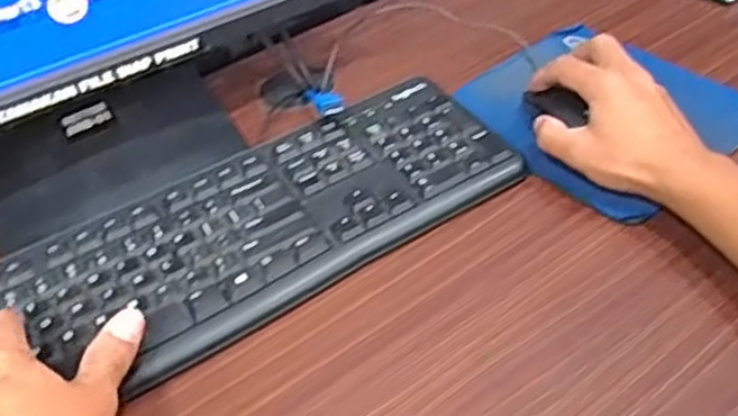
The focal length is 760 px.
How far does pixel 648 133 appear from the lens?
0.463 metres

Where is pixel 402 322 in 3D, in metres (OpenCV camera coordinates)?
(0.022, 0.069, 0.457)

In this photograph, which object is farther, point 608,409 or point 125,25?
point 125,25

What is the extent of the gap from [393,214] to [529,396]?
0.158 m

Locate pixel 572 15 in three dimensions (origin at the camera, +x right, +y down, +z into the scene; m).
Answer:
(0.227, -0.213, 0.815)

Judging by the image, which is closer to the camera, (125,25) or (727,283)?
(727,283)

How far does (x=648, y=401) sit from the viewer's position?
1.277ft

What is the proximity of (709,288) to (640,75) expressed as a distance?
15.1 cm

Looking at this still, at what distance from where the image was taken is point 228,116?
0.653 m

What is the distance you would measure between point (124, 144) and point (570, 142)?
1.180 ft

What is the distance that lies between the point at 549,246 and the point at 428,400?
0.134 meters

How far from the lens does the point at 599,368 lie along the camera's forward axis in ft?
1.337

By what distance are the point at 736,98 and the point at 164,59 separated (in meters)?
0.430

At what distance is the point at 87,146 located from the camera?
25.03 inches

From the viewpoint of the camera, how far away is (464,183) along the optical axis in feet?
1.689

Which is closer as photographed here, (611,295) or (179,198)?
(611,295)

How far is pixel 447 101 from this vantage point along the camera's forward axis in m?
0.584

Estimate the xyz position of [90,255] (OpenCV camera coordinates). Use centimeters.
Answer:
(-17.9, 3.2, 52.7)

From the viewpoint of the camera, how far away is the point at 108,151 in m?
0.637

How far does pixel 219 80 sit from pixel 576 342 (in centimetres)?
41.9

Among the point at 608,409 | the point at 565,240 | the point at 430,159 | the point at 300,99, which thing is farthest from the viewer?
the point at 300,99

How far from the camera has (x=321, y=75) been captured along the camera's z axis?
687 mm

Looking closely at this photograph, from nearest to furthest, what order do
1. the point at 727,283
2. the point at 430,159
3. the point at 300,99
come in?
1. the point at 727,283
2. the point at 430,159
3. the point at 300,99
